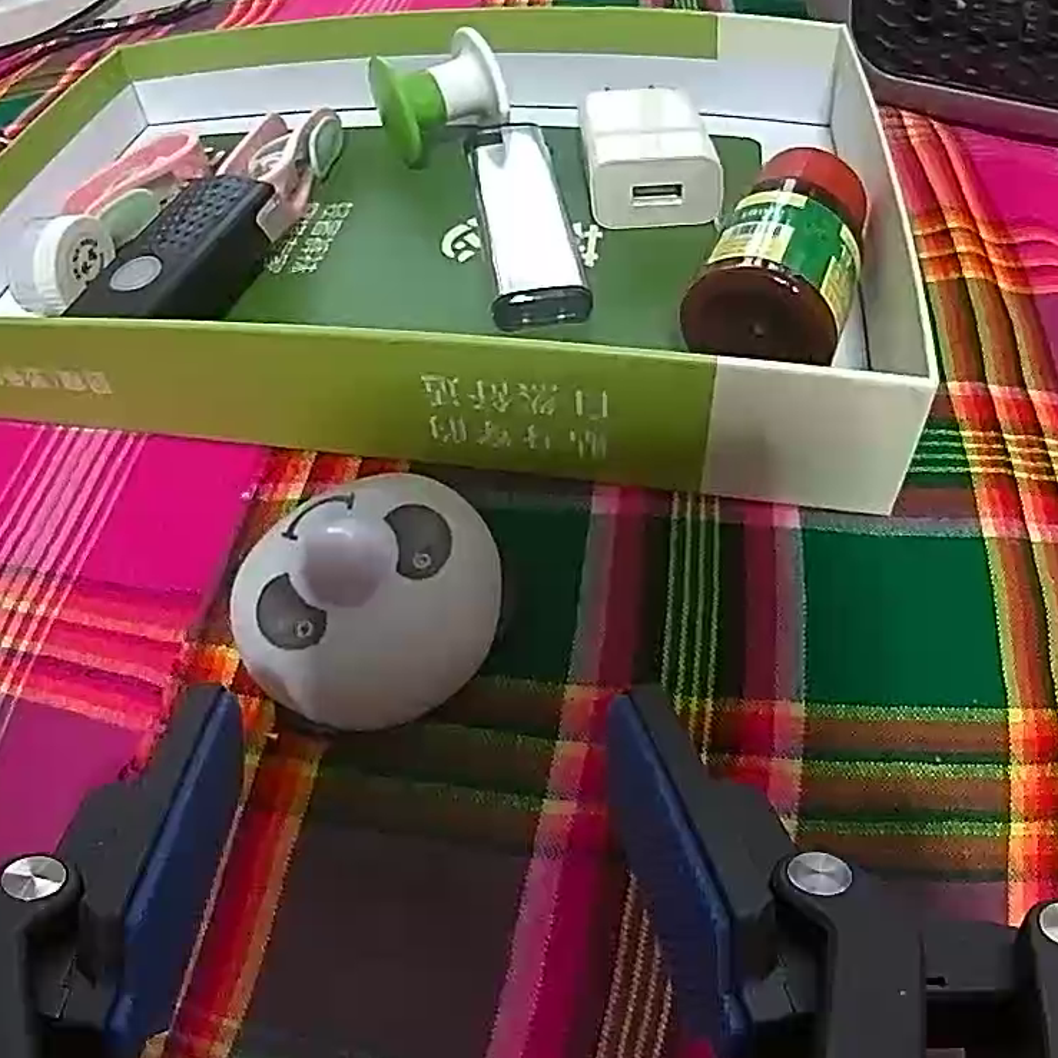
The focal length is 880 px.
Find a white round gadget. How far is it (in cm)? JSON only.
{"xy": [370, 599], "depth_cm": 13.3}
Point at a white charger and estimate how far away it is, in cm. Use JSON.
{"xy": [649, 153], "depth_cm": 19.3}
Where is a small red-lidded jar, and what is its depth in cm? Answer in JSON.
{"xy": [776, 288], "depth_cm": 14.6}
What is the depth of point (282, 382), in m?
0.16
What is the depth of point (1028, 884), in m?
0.10
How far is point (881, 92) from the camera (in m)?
0.23
